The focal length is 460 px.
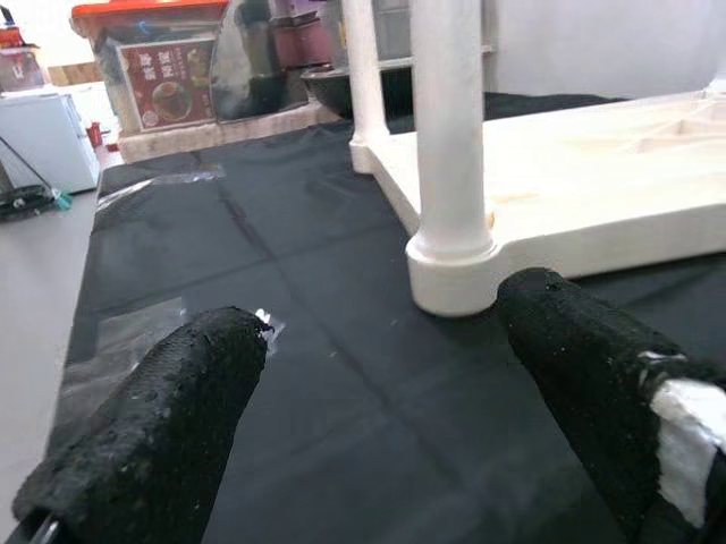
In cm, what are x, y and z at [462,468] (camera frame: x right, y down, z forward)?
(3.4, 7.5, 17.5)

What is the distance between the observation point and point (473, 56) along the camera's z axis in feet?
0.681

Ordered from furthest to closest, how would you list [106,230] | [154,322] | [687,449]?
[106,230] > [154,322] > [687,449]

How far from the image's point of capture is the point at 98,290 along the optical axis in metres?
0.357

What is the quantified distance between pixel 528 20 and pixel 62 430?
0.968 meters

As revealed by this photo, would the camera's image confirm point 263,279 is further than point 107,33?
No

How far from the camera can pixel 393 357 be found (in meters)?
0.240

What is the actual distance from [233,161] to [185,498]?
2.214 ft

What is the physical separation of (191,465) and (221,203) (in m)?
0.477

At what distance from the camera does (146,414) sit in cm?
6.2

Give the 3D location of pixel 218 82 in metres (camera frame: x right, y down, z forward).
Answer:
(-0.361, -0.446, 1.088)

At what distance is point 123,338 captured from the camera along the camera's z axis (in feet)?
0.946

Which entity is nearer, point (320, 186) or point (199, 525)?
point (199, 525)

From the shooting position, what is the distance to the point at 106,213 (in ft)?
1.732

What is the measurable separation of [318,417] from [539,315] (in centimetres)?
14.4

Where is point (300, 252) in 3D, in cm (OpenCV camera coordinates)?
(-5.7, -1.5, 37.5)

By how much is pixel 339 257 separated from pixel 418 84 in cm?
16.5

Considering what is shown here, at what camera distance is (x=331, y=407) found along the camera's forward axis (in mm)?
212

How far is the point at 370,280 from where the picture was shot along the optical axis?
0.318 meters

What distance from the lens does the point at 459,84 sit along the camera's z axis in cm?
21.0

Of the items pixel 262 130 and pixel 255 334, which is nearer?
pixel 255 334

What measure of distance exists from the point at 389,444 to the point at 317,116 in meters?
1.121

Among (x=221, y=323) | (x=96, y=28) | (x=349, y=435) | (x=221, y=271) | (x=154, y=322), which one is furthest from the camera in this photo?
(x=96, y=28)
